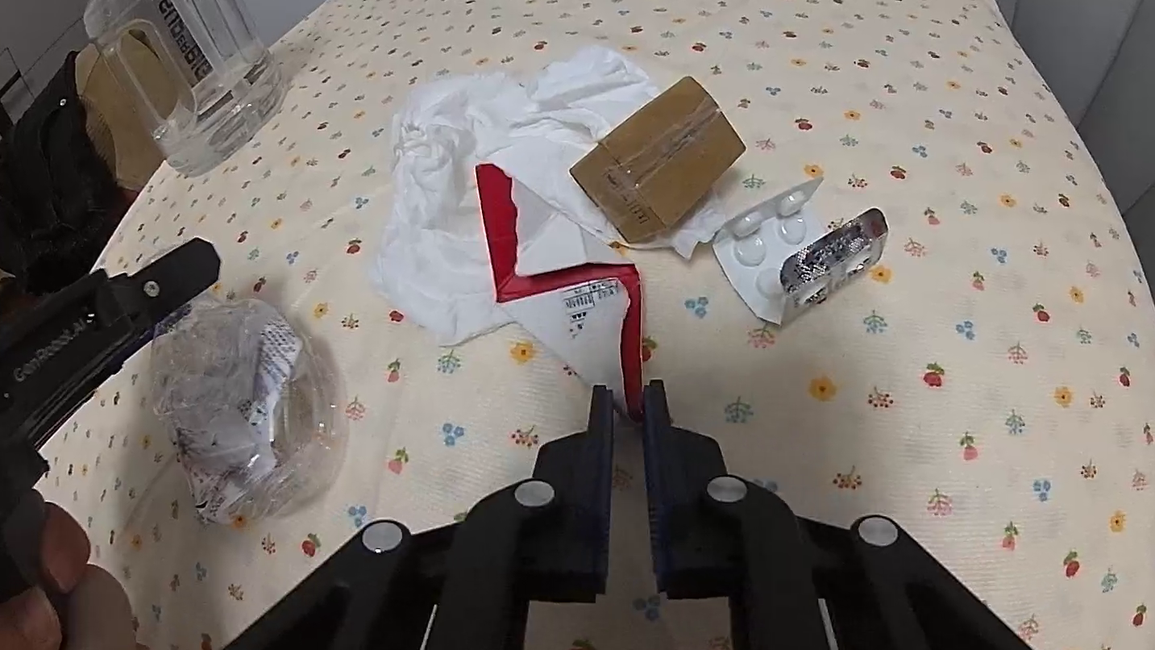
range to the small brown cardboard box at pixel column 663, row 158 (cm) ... 14.3
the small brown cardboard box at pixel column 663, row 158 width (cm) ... 3.3
